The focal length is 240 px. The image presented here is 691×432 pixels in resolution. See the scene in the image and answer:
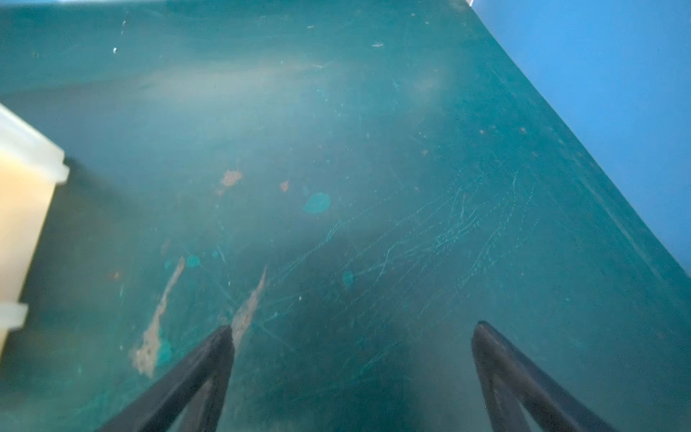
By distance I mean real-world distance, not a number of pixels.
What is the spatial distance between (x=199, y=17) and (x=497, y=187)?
1.192 ft

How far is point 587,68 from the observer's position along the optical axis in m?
0.216

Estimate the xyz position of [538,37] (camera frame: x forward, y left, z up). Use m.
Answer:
(0.252, -0.201, 0.161)

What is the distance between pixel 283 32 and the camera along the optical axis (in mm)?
278

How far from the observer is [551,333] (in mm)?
144

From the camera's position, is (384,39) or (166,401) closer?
(166,401)

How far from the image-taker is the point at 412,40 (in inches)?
11.07

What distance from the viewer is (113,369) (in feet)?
0.421

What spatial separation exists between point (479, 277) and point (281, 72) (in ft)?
0.796

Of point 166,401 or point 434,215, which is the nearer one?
point 166,401

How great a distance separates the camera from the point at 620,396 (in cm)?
13.1

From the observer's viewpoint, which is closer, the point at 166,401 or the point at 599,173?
the point at 166,401

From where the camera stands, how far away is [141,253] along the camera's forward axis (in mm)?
157

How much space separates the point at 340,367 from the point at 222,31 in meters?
0.329

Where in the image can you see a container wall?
[22,209]

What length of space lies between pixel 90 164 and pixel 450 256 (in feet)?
0.904

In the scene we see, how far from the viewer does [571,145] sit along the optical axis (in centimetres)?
21.6

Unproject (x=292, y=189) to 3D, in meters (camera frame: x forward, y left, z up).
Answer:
(0.183, 0.040, 0.009)
